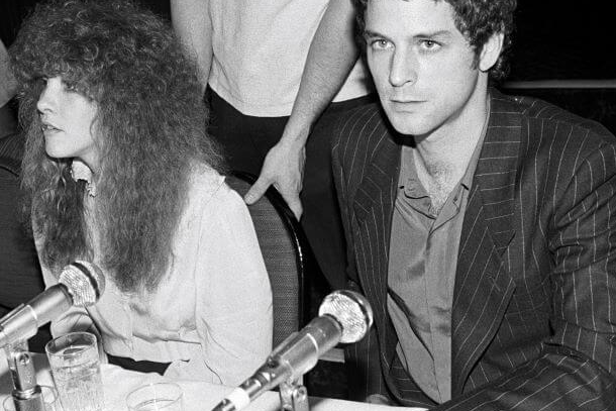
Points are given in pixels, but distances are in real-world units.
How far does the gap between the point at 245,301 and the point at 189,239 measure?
0.54 feet

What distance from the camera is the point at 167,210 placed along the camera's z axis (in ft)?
6.83

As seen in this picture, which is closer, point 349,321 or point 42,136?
point 349,321

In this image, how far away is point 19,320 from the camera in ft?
4.03

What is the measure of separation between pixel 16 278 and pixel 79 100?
618mm

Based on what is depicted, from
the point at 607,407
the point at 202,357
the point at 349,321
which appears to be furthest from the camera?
the point at 202,357

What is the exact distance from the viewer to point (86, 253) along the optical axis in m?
2.19

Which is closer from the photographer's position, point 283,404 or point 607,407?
point 283,404

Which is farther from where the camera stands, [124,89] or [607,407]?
[124,89]

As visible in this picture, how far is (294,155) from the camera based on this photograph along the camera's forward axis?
2570 millimetres

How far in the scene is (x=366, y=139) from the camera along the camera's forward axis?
2.12 m

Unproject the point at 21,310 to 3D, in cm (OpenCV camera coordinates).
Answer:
(-32, 12, 124)

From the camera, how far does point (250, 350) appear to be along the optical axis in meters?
2.04

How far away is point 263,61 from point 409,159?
819 millimetres

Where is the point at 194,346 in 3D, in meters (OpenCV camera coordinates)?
(-0.22, 0.27, 2.15)

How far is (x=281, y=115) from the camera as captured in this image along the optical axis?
279 cm

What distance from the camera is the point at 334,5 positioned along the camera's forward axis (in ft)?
8.32

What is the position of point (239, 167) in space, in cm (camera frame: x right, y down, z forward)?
(-18, -10, 290)

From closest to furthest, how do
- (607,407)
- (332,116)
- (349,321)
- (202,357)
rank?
(349,321)
(607,407)
(202,357)
(332,116)

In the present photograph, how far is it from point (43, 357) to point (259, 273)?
0.42 meters

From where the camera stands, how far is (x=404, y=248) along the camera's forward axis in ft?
6.63

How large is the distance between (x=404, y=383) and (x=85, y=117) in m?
0.78

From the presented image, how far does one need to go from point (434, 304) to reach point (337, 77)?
0.77 meters
